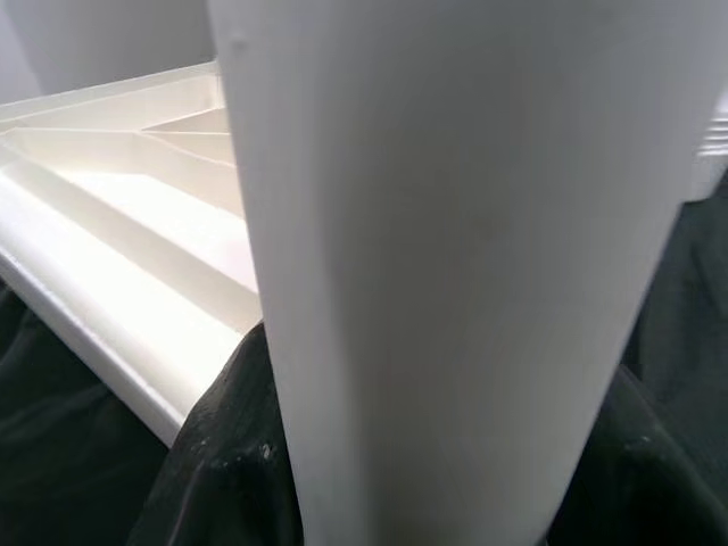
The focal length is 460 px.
Operator: Tell me how far into the scene the surface at (256, 379) sits, measured from the camera. [centimetres] Digits only.
Robot: 6.2
Operator: Tell me how far into the scene the surface at (79, 414) sits, measured from the camera. [centimetres] Digits only.
Robot: 17.5
Operator: Tell me how far into the scene the surface at (330, 509) sits, measured from the camera. [centimetres] Digits only.
Robot: 6.1
Operator: Tell me how far into the scene the surface at (629, 96) sits, measured from the camera. [centimetres] Digits only.
Robot: 5.0
Operator: Tell me how far into the scene the surface at (321, 118) sits, measured from the camera. [centimetres] Digits only.
Robot: 5.4
